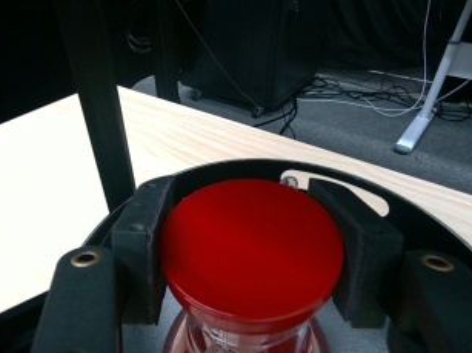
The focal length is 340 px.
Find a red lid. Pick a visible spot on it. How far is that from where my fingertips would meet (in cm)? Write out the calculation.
Where the fingertips would meet: pixel (236, 200), depth: about 11.2 cm
Red lid: pixel (252, 254), depth: about 7.2 cm
Forward = object depth - fingertip depth = 7.2 - 11.2 = -4.0 cm
Right of the fingertips: about 0.0 cm
Down from the fingertips: about 0.9 cm
Distance = sqrt(forward^2 + right^2 + down^2) = sqrt((-4.0)^2 + 0.0^2 + 0.9^2) = 4.1 cm
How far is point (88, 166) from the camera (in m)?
0.358
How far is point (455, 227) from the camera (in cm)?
27.7
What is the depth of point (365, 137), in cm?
159.4
